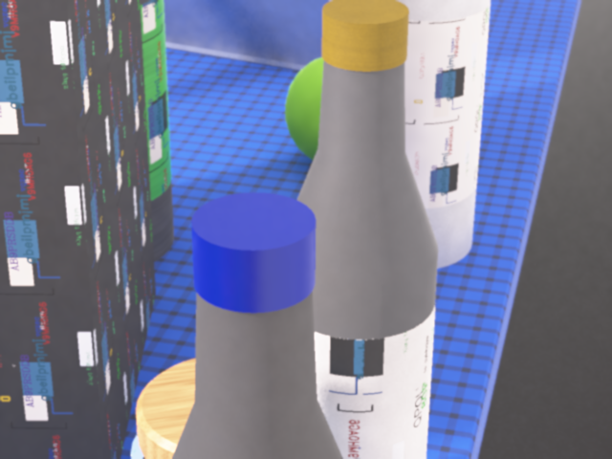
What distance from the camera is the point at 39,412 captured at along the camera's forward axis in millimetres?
547

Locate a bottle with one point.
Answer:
[370,241]

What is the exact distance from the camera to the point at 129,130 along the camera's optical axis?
62.4 cm

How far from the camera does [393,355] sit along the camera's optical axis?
493 millimetres

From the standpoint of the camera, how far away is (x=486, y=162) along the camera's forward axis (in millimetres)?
893

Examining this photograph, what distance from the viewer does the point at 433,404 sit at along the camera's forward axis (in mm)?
648

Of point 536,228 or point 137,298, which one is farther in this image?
point 536,228

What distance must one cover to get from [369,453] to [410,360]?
1.64 inches

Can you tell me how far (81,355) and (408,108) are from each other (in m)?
0.26

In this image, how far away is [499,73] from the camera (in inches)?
40.82

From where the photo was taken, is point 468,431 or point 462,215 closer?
point 468,431

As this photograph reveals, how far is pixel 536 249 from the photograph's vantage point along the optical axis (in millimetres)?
2310

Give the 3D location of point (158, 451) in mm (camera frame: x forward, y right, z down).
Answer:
(435, -48, 73)

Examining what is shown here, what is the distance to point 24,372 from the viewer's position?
538 mm

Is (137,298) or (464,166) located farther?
(464,166)

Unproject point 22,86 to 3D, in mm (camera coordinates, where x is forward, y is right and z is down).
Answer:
(479, -102, -52)

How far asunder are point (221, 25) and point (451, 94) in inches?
13.78

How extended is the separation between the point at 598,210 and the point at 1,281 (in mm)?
2032
